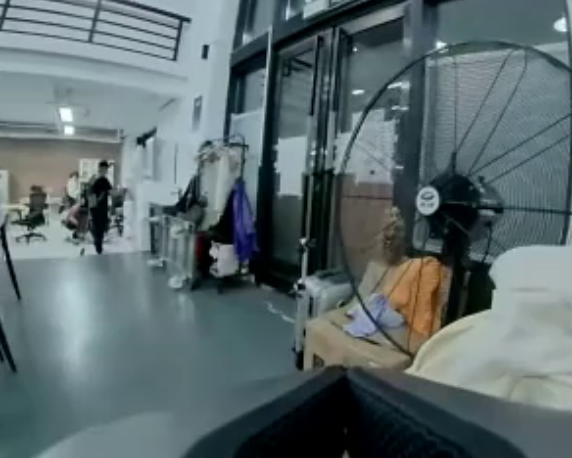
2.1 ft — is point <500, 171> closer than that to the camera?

Nope.

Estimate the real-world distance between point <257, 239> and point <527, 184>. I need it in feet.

8.1 ft.

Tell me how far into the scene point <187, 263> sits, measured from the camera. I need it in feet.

9.9 ft.

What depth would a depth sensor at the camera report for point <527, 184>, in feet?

4.0 ft.

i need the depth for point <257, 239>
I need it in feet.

10.2 ft.

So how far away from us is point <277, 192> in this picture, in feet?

9.8 ft.

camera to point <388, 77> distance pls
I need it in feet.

6.2 ft.

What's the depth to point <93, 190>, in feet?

14.1 ft.

